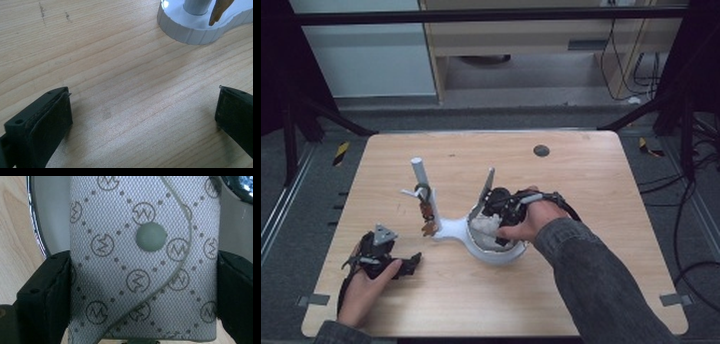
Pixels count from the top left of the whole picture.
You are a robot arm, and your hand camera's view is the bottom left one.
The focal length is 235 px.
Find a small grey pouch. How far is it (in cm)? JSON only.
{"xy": [143, 242], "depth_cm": 8.4}
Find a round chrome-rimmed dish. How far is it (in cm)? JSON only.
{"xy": [32, 203], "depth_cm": 12.3}
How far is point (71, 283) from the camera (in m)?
0.09
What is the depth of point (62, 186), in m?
0.13
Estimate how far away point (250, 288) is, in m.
0.07
